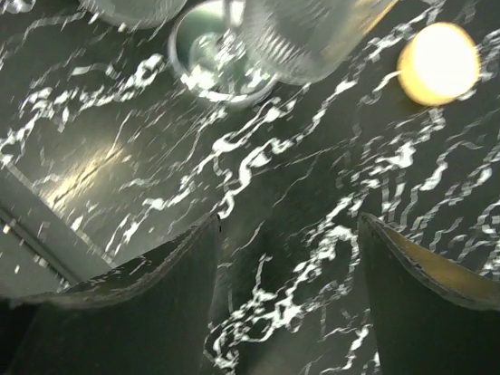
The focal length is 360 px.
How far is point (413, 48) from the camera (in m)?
0.484
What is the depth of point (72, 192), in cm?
38.7
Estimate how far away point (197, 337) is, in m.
0.110
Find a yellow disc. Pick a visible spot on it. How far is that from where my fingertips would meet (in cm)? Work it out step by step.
Where the fingertips would meet: pixel (289, 222), depth ~ 14.9 cm
Yellow disc: pixel (439, 67), depth ~ 48.0 cm
Ahead = object depth - fingertip depth = 48.0 - 14.9 = 33.1 cm
Right of the fingertips ~ 20.1 cm
Down from the fingertips ~ -16.7 cm
Distance = sqrt(ahead**2 + right**2 + down**2) = sqrt(33.1**2 + 20.1**2 + (-16.7)**2) = 42.2 cm
